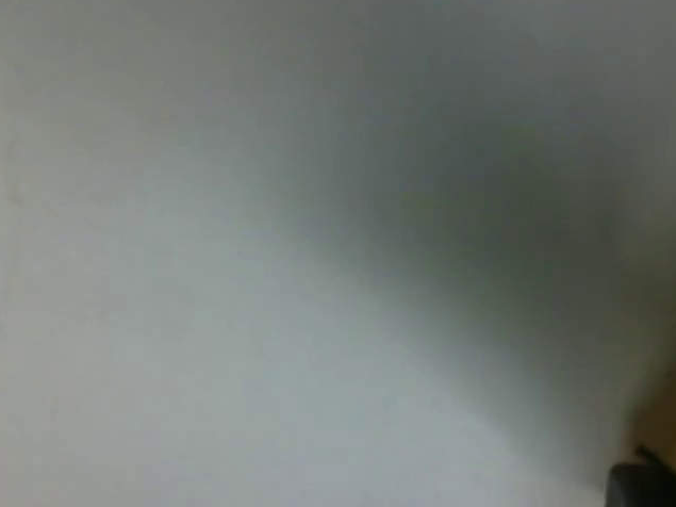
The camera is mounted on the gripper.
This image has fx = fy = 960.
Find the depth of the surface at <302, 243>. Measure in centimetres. 10.4 centimetres, roughly.
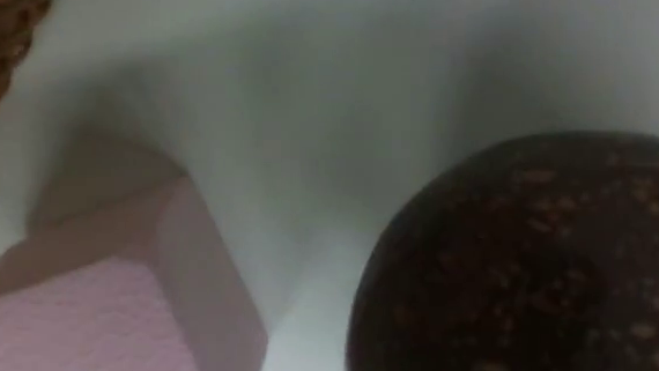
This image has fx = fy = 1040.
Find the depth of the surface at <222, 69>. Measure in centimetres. 17.5 centimetres, roughly.
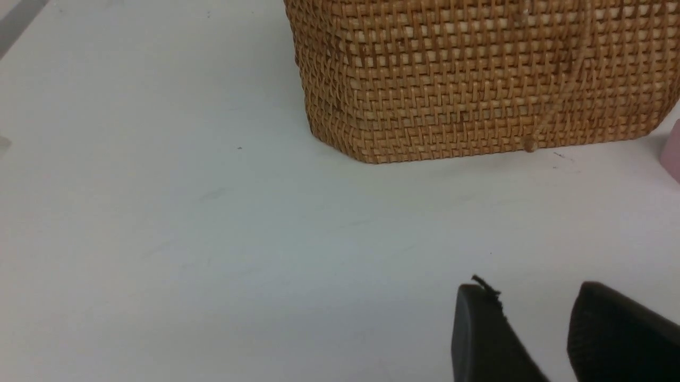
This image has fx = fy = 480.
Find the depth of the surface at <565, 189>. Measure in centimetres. 30.1 centimetres, roughly.
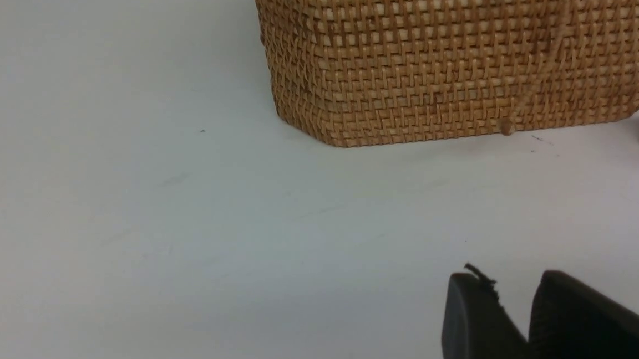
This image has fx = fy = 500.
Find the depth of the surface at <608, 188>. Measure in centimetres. 29.0 centimetres, roughly.
